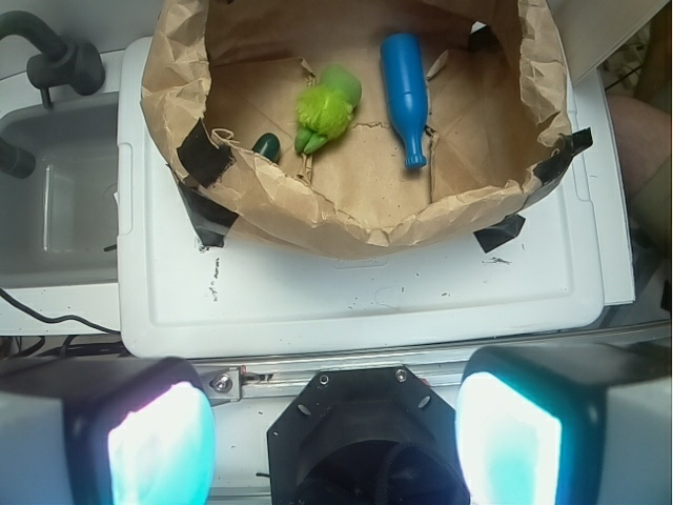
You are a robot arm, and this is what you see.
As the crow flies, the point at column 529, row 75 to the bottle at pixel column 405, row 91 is 10 centimeters.
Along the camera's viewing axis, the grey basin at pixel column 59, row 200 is 38 centimeters out.
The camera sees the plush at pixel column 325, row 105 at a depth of 27 centimeters.
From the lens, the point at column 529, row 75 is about 20 centimeters away.
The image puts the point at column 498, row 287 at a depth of 29 centimeters.
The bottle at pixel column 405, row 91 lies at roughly 27 centimeters from the camera.
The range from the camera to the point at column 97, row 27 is 30 centimeters.
